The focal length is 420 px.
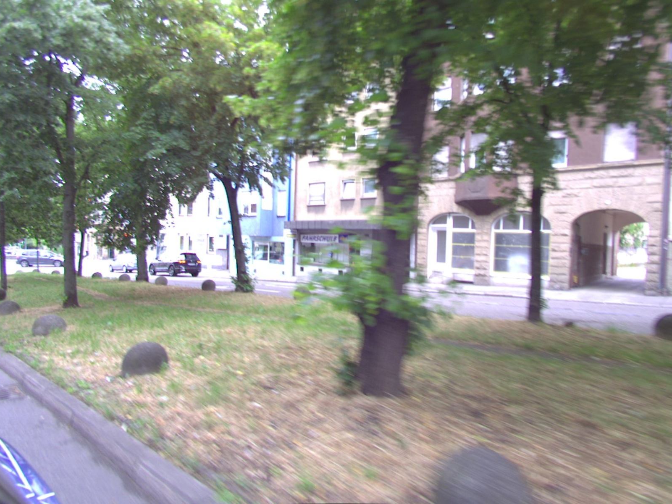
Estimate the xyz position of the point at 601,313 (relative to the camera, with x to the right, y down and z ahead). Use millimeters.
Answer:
(6362, 1438, 9916)

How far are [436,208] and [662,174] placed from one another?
28.2 feet

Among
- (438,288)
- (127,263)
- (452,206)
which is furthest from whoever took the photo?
(127,263)

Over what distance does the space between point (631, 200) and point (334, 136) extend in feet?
51.0

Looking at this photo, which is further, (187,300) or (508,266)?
(508,266)

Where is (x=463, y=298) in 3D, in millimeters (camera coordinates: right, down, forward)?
(4223, 1497, 13723)

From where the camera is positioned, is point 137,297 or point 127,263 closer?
point 137,297

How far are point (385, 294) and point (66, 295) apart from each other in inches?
389

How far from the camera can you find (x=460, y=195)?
18.7 metres

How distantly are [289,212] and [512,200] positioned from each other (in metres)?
14.1

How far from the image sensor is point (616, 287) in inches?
687

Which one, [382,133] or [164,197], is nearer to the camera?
[382,133]

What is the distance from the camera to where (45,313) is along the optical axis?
8.56 metres

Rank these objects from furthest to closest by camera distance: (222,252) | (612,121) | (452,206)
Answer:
1. (222,252)
2. (452,206)
3. (612,121)

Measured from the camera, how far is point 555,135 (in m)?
5.94

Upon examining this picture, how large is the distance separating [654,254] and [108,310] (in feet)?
54.0

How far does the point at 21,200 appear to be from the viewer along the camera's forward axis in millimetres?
21335

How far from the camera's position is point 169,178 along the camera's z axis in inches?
501

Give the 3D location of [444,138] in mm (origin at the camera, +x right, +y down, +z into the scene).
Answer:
(845, -852, 3225)

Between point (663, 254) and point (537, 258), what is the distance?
13.6ft

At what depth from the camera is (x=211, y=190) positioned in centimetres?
1065

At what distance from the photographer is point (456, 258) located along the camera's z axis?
20168mm

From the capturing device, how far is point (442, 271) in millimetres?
20260
